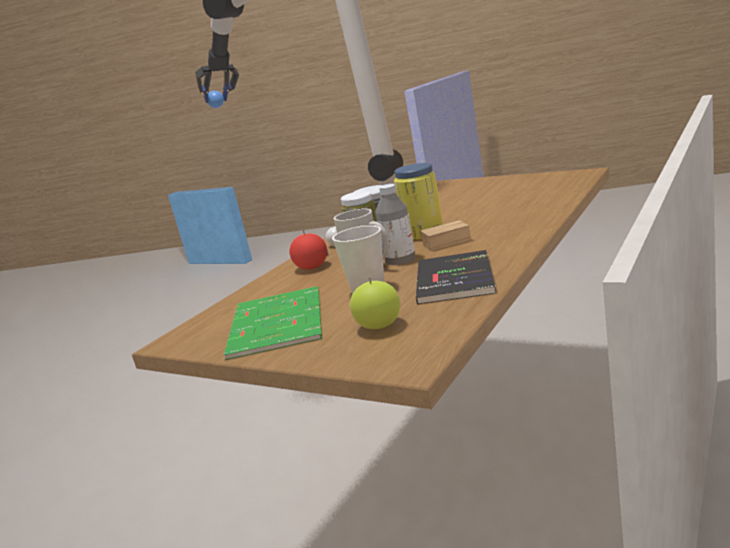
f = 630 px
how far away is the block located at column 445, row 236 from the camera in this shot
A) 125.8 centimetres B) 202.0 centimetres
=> A) 125.8 centimetres
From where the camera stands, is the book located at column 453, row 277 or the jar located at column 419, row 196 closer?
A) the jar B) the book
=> B) the book
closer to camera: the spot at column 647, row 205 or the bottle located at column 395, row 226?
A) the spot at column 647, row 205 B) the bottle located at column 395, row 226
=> A) the spot at column 647, row 205
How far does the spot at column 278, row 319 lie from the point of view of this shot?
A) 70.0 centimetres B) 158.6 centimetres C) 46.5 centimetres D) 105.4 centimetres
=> D) 105.4 centimetres
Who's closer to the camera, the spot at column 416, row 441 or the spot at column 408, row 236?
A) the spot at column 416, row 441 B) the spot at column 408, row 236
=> B) the spot at column 408, row 236
